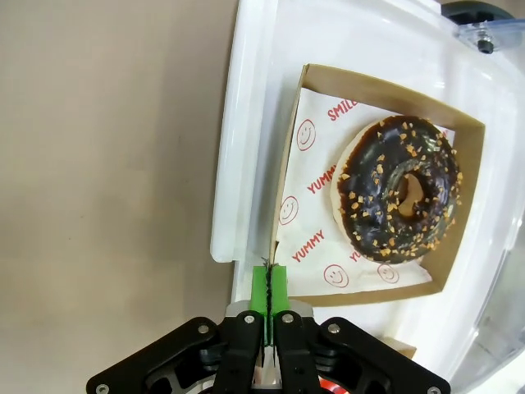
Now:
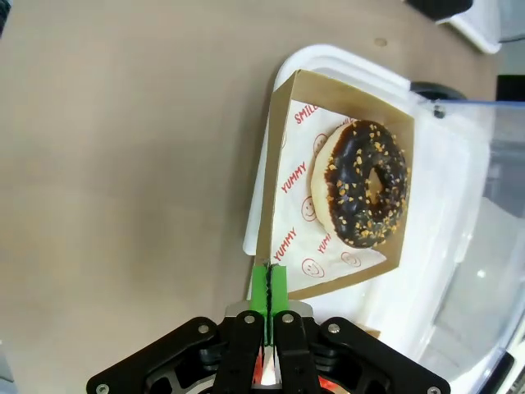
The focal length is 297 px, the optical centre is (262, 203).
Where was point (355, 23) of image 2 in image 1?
out of view
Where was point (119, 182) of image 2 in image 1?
[34, 171]
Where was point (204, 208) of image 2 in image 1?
[147, 199]
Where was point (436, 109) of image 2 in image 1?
[482, 38]
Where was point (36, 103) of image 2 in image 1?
out of view
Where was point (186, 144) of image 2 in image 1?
[112, 108]
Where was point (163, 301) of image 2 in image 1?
[113, 326]
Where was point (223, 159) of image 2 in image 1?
[167, 124]
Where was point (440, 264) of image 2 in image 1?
[486, 257]
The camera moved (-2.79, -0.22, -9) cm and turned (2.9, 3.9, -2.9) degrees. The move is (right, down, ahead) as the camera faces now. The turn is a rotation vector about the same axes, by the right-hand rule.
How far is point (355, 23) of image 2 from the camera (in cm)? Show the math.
Match in image 1: out of view, so can't triangulate
Depth by eye ~ 24.2 cm
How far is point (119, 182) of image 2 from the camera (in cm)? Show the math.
Match in image 1: (34, 171)
Lens distortion: too large to triangulate
Depth by eye ~ 21.9 cm
